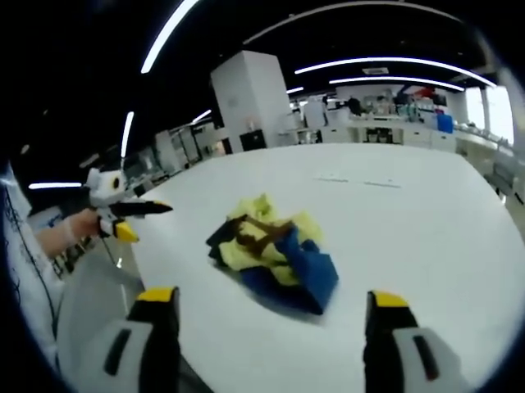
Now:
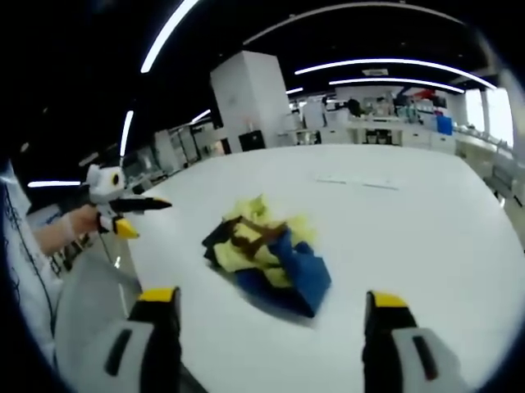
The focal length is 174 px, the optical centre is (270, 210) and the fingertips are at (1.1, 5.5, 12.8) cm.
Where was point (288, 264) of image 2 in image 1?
[295, 261]
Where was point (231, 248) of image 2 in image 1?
[237, 247]
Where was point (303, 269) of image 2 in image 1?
[311, 267]
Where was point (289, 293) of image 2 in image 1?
[297, 291]
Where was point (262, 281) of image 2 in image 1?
[269, 279]
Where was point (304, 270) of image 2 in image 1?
[312, 267]
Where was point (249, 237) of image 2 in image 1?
[255, 235]
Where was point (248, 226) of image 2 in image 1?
[253, 224]
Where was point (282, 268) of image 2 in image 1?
[289, 265]
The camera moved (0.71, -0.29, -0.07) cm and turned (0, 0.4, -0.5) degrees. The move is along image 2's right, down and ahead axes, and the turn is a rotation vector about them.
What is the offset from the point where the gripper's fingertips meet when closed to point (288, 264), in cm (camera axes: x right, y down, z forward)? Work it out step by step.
Same point in image 1: (295, 261)
Lens distortion: small
With the camera's turn undone = (295, 261) rotated by (0, -0.4, 0.5) degrees = (293, 261)
Parallax in x = 293 - 288 = 5 px, too small to triangulate
Estimated depth ≈ 20.1 cm
Right of the camera ≈ 2.2 cm
Down from the camera ≈ 6.5 cm
From the fingertips = (right, down, depth) - fingertips = (2.2, 6.5, 20.1) - (1.1, 5.5, 12.8) = (1.1, 1.0, 7.3) cm
If I closed now, would that point be between the fingertips? no
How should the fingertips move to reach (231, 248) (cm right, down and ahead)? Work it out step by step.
Same point in image 1: (237, 247)
Lens distortion: small
With the camera's turn undone = (237, 247) rotated by (0, -0.4, 0.5) degrees = (235, 247)
Parallax in x = 235 - 231 = 4 px, too small to triangulate
Estimated depth ≈ 28.9 cm
Right of the camera ≈ -6.6 cm
Down from the camera ≈ 6.5 cm
From the fingertips = (right, down, depth) - fingertips = (-6.6, 6.5, 28.9) - (1.1, 5.5, 12.8) = (-7.7, 1.0, 16.1) cm
If I closed now, would that point be between the fingertips? no
